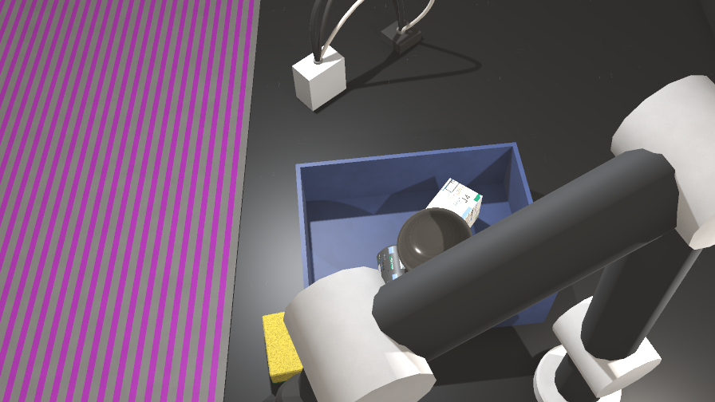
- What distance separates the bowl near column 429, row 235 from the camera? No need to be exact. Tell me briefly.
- 1.2 m.
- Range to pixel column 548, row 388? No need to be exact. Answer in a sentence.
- The depth is 1.1 m.
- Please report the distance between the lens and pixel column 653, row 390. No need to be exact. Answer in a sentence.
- It's roughly 1.2 m from the lens.
